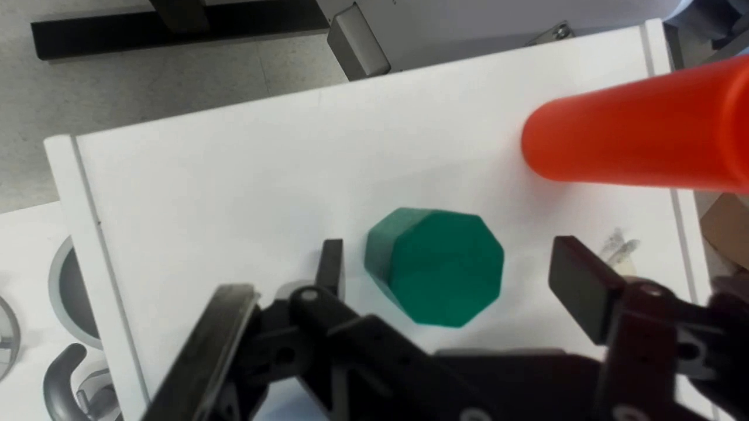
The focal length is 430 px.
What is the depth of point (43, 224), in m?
0.488
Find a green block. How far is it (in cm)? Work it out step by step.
Pixel: (445, 265)
Edge pixels: (364, 259), (501, 275)
Size in pixels = sqrt((501 - 364)^2 + (275 - 259)^2) = 138 px
Actual size ≈ 5.2 cm
Distance = focal length * actual size / size in pixels = 430 * 5.2 / 138 = 16.2 cm
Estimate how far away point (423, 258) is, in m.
0.146
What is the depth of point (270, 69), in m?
0.995
